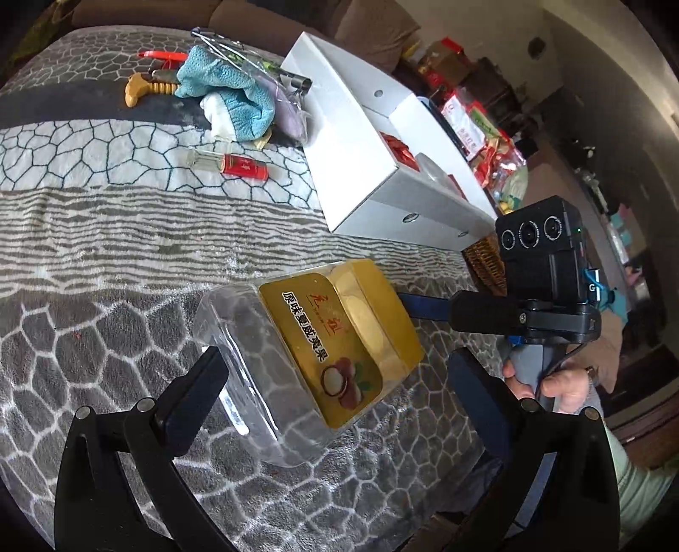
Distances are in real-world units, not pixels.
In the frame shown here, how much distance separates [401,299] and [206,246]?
0.480ft

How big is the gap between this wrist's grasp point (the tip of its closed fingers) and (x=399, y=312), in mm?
54

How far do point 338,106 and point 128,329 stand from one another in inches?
10.90

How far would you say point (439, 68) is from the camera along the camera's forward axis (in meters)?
1.497

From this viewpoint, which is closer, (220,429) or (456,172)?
(220,429)

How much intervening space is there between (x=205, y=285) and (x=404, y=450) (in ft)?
0.693

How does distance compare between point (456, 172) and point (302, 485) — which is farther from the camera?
point (456, 172)

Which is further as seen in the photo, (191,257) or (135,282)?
(191,257)

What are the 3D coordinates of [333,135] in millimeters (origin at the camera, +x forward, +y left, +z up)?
(248, 4, 145)

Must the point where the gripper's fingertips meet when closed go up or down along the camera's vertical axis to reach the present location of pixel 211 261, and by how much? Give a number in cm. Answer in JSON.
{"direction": "up", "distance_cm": 4.3}

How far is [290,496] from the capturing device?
0.121 meters

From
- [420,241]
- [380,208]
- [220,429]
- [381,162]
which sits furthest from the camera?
[420,241]

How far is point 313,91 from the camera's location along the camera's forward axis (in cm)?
28.1

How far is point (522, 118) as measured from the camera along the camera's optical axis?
2034 mm

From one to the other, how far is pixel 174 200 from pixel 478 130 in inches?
24.10

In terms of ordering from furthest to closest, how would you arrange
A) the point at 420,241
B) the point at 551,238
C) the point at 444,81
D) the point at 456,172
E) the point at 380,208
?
the point at 444,81, the point at 456,172, the point at 420,241, the point at 380,208, the point at 551,238

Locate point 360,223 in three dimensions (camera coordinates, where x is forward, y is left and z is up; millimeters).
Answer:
(254, -22, 50)

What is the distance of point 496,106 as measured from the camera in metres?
1.749

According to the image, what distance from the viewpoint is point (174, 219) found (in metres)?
0.162

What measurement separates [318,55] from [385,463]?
479 mm

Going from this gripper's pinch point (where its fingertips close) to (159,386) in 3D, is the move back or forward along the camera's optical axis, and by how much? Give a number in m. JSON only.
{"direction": "back", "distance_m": 0.019}

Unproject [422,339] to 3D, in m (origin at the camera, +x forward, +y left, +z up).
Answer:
(0.272, -0.094, -0.072)

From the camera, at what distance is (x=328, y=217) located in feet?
0.846

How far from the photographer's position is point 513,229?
184 mm

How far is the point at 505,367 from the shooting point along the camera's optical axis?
17.6 cm

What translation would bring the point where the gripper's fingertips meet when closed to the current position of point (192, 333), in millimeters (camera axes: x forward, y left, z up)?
(9, 89, -1)

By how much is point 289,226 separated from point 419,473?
26.2cm
